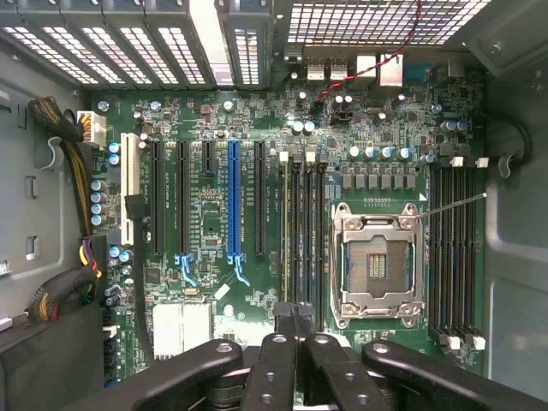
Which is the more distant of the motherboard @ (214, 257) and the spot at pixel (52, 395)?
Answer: motherboard @ (214, 257)
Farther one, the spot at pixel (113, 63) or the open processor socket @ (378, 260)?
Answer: open processor socket @ (378, 260)
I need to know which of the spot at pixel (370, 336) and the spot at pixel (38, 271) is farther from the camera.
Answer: spot at pixel (370, 336)
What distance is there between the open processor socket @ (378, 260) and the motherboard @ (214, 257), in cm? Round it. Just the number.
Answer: 13
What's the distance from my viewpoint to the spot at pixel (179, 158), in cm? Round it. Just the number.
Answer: 26
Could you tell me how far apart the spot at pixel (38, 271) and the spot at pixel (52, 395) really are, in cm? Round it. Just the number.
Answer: 8
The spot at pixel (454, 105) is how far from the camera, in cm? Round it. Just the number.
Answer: 28
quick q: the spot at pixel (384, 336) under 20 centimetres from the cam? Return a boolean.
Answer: false
